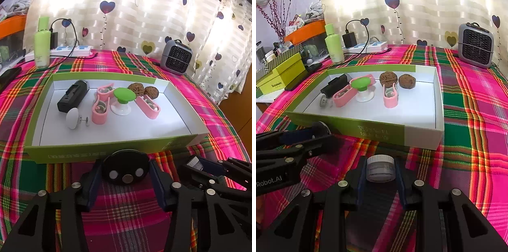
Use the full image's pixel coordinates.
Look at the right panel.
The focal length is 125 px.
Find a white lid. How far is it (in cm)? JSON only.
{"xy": [380, 158], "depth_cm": 10.8}
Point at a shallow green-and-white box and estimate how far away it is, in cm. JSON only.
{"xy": [420, 138], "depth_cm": 11.8}
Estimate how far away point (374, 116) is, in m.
0.177
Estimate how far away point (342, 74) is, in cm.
25.3
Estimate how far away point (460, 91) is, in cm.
18.7
